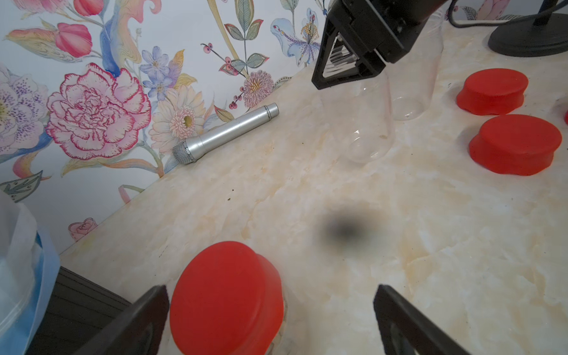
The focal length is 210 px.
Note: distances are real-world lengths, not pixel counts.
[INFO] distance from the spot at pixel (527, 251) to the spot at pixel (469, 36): 44cm
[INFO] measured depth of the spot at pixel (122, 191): 41cm
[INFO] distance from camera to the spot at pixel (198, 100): 43cm
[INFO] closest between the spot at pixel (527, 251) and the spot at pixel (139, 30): The spot at pixel (527, 251)
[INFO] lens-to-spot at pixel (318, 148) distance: 37cm
